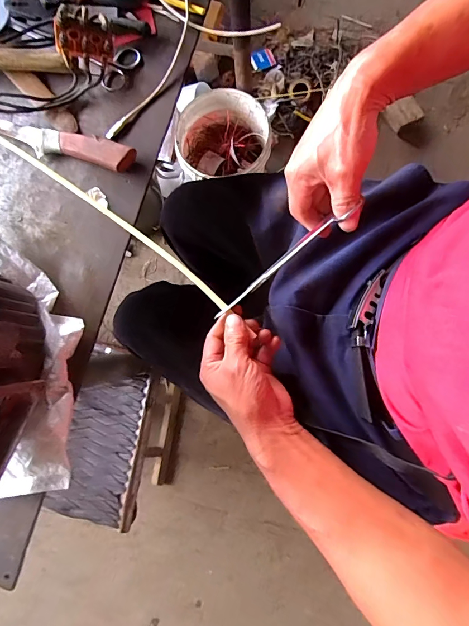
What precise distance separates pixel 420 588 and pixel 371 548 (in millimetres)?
37

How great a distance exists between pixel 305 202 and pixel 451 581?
1.081 ft

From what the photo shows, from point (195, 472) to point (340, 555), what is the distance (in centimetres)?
75.3

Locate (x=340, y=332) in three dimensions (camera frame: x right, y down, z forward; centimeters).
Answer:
(12.2, 2.1, 42.4)

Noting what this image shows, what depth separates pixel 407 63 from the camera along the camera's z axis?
28.7 cm

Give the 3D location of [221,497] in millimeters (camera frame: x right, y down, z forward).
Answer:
(-37, 483, 998)

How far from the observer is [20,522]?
379mm

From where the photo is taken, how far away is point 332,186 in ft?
1.077

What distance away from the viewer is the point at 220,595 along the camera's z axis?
0.960 m

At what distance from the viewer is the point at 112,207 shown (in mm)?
413

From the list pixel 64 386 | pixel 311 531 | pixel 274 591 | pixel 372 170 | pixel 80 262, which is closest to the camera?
pixel 311 531

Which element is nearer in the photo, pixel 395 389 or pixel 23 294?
pixel 395 389

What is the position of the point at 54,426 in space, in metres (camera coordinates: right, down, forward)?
(-0.170, 0.106, 0.345)

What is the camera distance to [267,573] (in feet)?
3.163

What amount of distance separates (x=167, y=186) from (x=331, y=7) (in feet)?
2.776

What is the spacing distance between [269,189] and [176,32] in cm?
23.6

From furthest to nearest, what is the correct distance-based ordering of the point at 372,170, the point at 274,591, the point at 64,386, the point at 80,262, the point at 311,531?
the point at 372,170, the point at 274,591, the point at 80,262, the point at 64,386, the point at 311,531

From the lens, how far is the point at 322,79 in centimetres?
104.3

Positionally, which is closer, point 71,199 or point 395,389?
point 395,389

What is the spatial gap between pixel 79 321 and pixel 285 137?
3.142 ft

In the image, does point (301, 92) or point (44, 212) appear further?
point (301, 92)

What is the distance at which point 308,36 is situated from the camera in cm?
110.2

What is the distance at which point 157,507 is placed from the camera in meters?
0.987
